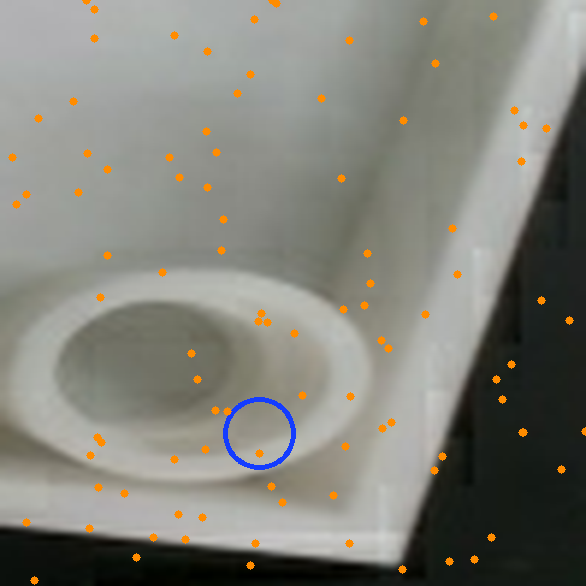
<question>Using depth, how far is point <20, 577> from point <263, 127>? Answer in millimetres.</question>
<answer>86</answer>
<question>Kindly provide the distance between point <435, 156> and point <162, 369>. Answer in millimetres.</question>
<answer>46</answer>
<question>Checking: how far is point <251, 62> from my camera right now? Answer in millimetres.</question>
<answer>173</answer>
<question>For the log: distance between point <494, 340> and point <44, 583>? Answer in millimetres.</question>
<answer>66</answer>
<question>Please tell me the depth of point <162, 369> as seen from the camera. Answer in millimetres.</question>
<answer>167</answer>
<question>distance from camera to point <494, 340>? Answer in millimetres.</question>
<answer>187</answer>
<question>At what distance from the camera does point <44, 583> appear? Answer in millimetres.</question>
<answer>171</answer>
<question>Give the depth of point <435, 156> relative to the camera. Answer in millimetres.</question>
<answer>164</answer>
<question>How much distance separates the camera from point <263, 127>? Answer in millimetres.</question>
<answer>173</answer>
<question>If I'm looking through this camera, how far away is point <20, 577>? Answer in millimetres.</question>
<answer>170</answer>
